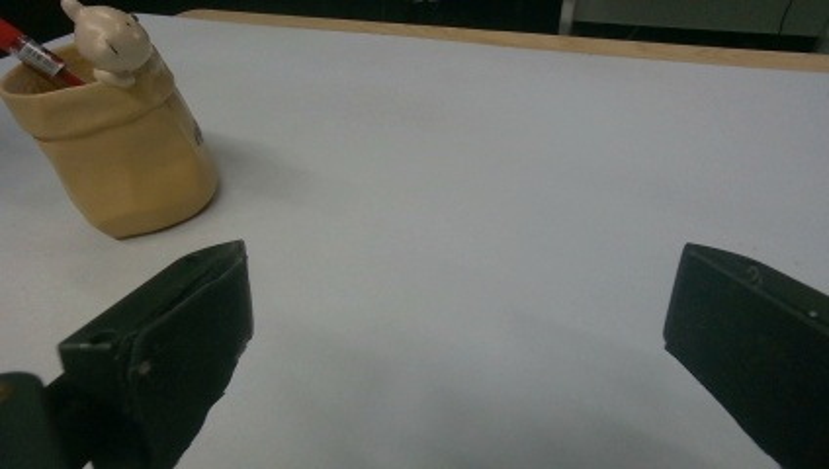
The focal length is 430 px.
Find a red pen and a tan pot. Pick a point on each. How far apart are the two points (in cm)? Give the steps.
Red pen: at (47, 65), depth ~ 20.4 cm
Tan pot: at (116, 133), depth ~ 19.0 cm
Difference in the image plane ~ 5.6 cm
Depth difference = 20.4 - 19.0 = 1.4 cm
Total distance = sqrt(difference in the image plane**2 + depth difference**2) = sqrt(5.6**2 + 1.4**2) = 5.8 cm
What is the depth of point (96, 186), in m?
0.201
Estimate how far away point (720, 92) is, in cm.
28.8
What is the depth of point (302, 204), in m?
0.234
